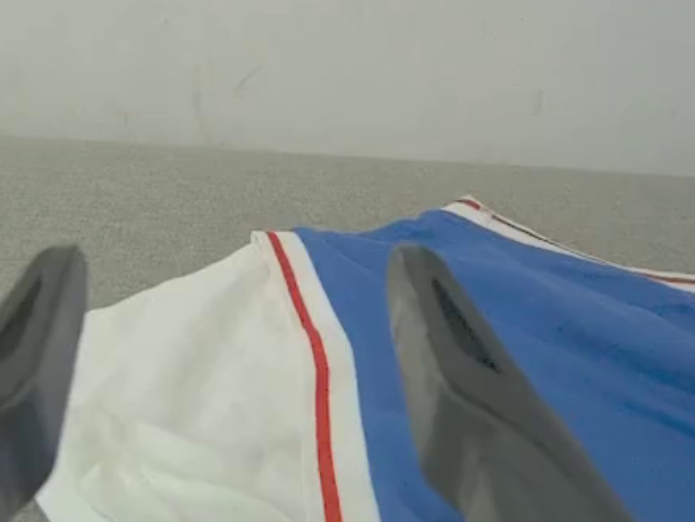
The point at (153, 324) vs the point at (43, 167), which is nearer the lens?
1: the point at (153, 324) 2: the point at (43, 167)
Answer: 1
which is nearer, the point at (323, 92) or the point at (661, 286)
1: the point at (323, 92) 2: the point at (661, 286)
Answer: 2
How far back from the lens is the point at (155, 492)?
1: 46 inches 2: 9 inches 3: 26 inches 4: 15 inches
Answer: 2
From where this photo was taken, how far away is the point at (602, 357)?
1: 8 inches 2: 6 inches 3: 11 inches
Answer: 3
How far back from the lens is the point at (610, 451)?
1: 17 inches 2: 28 inches 3: 47 inches 4: 10 inches
Answer: 4
